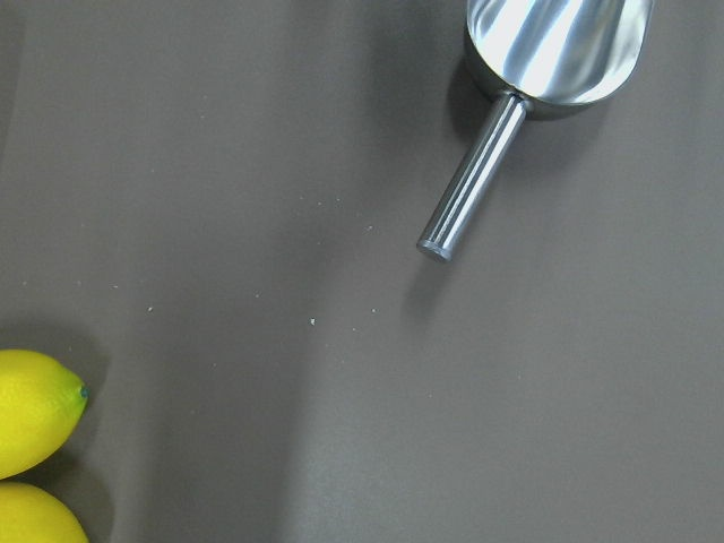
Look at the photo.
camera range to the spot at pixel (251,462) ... 0.314 m
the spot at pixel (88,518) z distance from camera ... 0.312 m
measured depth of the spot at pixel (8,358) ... 0.276 m
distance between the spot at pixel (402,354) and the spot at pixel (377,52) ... 0.184 m
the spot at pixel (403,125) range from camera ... 0.318 m
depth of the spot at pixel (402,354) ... 0.315 m
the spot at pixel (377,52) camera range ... 0.319 m
